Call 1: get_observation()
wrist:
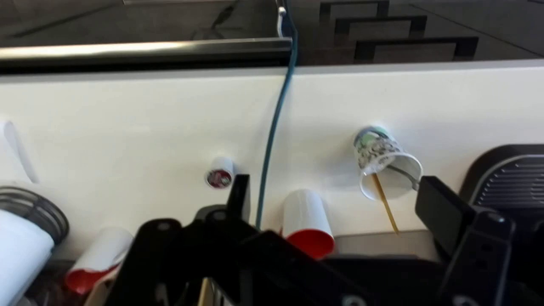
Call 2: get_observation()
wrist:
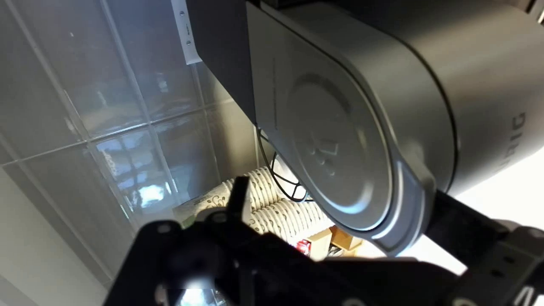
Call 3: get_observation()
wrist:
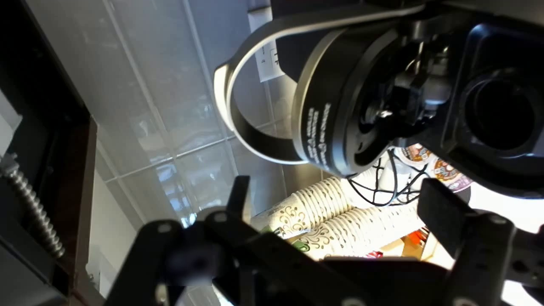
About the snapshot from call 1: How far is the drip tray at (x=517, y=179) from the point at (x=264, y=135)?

44.9 cm.

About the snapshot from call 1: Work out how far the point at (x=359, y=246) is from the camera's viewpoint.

67.9 cm.

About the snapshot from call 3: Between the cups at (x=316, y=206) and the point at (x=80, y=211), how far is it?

42.7 cm.

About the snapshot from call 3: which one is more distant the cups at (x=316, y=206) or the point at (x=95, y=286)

The cups at (x=316, y=206).

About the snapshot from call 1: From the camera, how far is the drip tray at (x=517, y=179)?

54.6 cm.

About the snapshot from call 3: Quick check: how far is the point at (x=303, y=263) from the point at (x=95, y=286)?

29.9 cm.

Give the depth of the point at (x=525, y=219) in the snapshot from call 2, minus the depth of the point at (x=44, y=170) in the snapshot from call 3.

8.3 cm.

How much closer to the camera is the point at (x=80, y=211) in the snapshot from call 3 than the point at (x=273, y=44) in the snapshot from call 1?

11.7 cm.

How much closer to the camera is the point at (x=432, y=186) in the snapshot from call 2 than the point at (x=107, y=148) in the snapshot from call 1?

37.6 cm.

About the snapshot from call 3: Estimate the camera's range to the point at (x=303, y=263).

8.4 cm.

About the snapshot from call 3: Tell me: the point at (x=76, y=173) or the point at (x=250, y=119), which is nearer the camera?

The point at (x=76, y=173).

